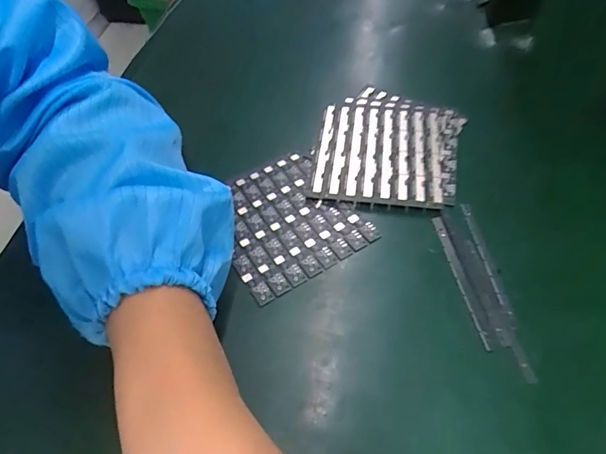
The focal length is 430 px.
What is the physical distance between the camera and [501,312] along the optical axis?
0.850ft

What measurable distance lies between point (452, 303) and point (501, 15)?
31.4cm

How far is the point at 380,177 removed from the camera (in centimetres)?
32.1

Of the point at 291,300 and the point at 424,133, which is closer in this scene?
the point at 291,300

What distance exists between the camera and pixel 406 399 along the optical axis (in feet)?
0.760

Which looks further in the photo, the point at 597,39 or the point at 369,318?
the point at 597,39

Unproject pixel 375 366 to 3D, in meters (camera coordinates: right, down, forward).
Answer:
(0.040, 0.078, 0.241)

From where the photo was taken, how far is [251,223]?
1.001 ft

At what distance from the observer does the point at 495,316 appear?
25.9cm

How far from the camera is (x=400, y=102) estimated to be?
376mm

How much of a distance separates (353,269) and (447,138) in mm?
145

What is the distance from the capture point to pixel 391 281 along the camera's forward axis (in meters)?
0.273

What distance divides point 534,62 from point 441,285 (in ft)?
1.183

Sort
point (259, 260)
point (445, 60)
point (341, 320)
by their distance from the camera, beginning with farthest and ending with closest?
point (445, 60), point (259, 260), point (341, 320)

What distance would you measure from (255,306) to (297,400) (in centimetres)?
6.2

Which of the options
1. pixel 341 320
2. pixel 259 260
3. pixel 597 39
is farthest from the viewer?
pixel 597 39

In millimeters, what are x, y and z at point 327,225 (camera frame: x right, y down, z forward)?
(17, -1, 303)

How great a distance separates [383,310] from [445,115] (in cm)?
18.7

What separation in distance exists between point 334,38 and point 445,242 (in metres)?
0.392

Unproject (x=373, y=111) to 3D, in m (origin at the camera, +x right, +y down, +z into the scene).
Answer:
(0.059, -0.097, 0.364)

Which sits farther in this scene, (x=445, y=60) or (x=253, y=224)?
(x=445, y=60)

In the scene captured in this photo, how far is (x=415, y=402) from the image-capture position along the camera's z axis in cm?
23.1

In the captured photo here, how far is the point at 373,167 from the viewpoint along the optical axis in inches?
13.08
